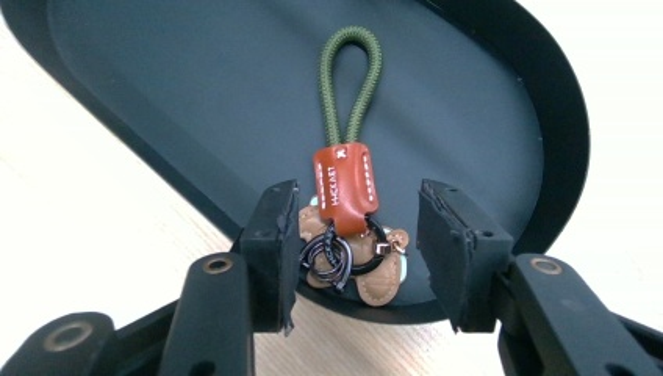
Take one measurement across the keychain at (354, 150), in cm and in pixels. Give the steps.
Actual size ≈ 12.1 cm
Endpoints: (354, 27), (354, 276)
Apparent size = 276 - 27 = 249 px
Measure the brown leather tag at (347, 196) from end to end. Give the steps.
Actual size ≈ 4.0 cm
Endpoints: (338, 144), (354, 234)
Apparent size = √((354 - 338)² + (234 - 144)²) = 91 px
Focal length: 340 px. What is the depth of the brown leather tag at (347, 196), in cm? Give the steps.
Depth = focal length · actual size / apparent size = 340 · 4.0 / 91 = 14.9 cm
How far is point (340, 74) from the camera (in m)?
0.173
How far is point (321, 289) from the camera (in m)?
0.150
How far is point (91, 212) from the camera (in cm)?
16.7
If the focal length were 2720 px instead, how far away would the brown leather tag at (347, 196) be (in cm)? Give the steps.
Depth = focal length · actual size / apparent size = 2720 · 4.0 / 91 = 119.6 cm
